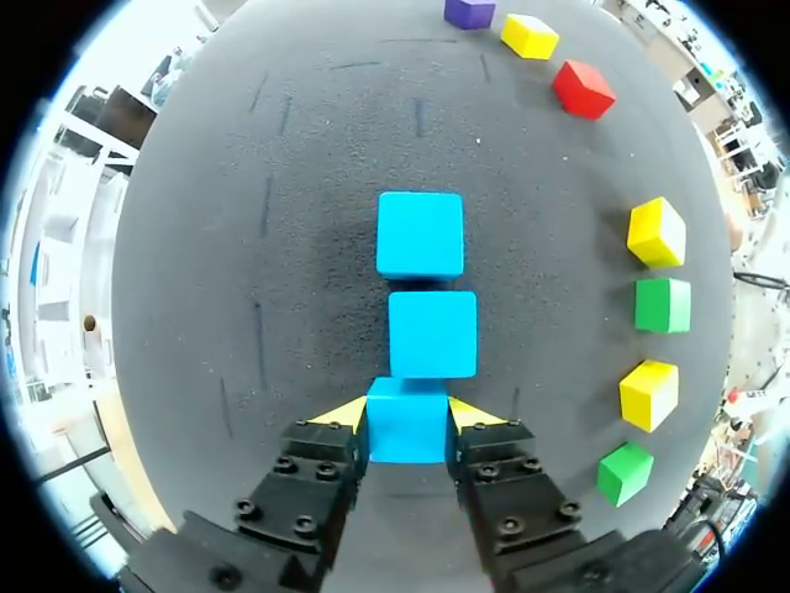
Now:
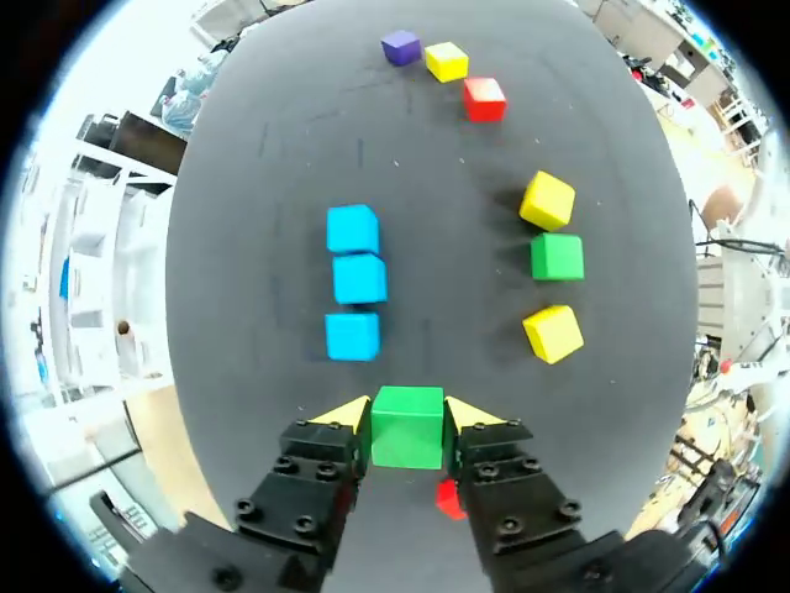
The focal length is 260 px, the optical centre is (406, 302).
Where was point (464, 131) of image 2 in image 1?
[560, 121]
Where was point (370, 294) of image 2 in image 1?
[463, 363]
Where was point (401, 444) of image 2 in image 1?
moved
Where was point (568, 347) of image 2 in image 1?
[665, 412]
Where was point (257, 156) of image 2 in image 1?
[251, 112]
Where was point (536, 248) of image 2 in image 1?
[648, 291]
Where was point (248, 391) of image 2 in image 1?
[227, 459]
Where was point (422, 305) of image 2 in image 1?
[514, 366]
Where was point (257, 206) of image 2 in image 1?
[241, 183]
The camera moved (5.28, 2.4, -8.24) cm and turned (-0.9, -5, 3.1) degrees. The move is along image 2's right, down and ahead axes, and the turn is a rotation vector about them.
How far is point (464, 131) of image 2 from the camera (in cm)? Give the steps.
In image 1: (560, 121)
Lens distortion: too large to triangulate
Depth by eye ≈ 18.8 cm
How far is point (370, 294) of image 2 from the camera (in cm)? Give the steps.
In image 1: (463, 363)
Lens distortion: small
Without the rotation = (463, 363) rotated by (0.9, 5, -3.1) degrees = (490, 356)
Parallax in x = 490 - 370 = 120 px
Pixels from centre = 490 - 406 = 84 px
Depth = (focal length * move right - pixels from centre * move ahead) / parallax = (260 * 5.28 - 84 * (-8.24)) / 120 = (1372.8 - (-692.16)) / 120 = 2064.96 / 120 = 17.2 cm
